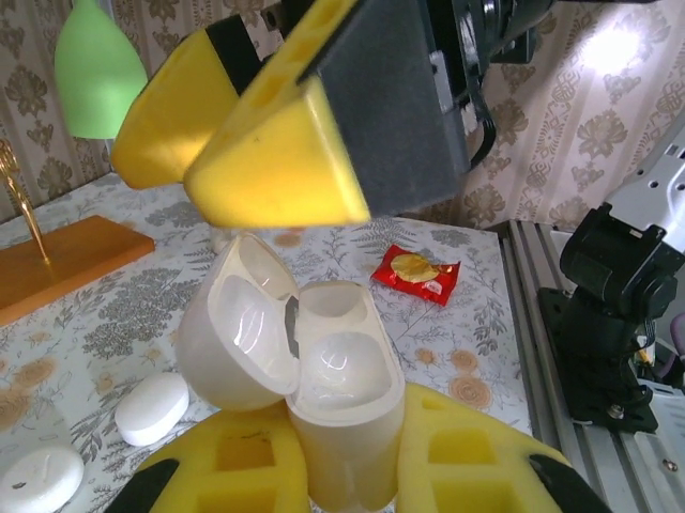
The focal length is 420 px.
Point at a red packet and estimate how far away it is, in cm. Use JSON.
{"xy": [405, 271], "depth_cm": 51.2}
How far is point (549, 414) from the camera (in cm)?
37.0
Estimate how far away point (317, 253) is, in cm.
57.5
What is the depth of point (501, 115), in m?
0.630
